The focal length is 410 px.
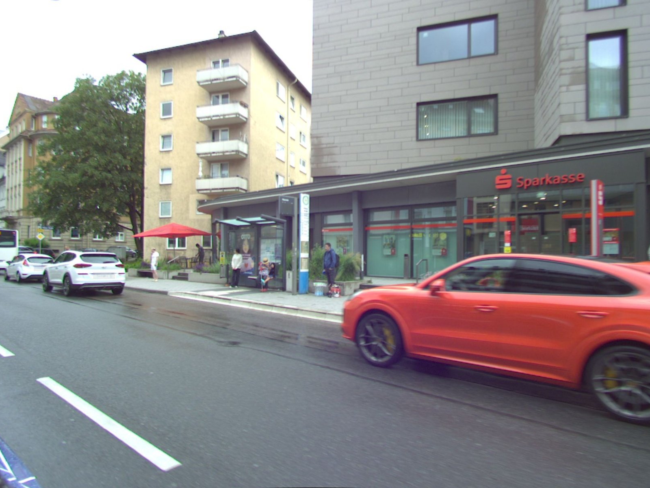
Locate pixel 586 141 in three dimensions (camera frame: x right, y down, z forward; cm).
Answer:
(812, -309, 1280)

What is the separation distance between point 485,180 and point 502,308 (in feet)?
33.5

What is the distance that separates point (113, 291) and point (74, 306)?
3.46 meters

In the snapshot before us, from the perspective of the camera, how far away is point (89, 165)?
110 ft

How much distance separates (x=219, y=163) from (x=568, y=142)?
25.0 meters

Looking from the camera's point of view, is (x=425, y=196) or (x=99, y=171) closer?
(x=425, y=196)

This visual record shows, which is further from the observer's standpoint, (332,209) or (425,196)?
(332,209)

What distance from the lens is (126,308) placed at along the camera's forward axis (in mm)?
14153

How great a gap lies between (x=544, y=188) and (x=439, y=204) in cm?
419

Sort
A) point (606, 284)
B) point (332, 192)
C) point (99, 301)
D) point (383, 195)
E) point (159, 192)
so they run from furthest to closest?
point (159, 192)
point (332, 192)
point (383, 195)
point (99, 301)
point (606, 284)

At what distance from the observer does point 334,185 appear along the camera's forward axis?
18.2 m

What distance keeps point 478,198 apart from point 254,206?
12.9 metres

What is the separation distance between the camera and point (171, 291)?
1567cm

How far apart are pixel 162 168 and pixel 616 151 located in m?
31.2

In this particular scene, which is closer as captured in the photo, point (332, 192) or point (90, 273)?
point (90, 273)

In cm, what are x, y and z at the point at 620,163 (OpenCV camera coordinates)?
(825, -218, 1153)

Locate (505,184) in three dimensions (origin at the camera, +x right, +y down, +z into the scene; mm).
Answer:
(5888, -1901, 13414)

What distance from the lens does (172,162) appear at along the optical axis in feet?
109

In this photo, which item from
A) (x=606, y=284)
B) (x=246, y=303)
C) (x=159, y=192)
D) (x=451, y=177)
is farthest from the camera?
(x=159, y=192)

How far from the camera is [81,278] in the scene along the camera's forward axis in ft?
43.6

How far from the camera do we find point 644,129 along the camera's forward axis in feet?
42.1

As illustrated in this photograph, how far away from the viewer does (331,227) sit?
2038 centimetres

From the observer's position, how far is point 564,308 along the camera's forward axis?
4.35 metres
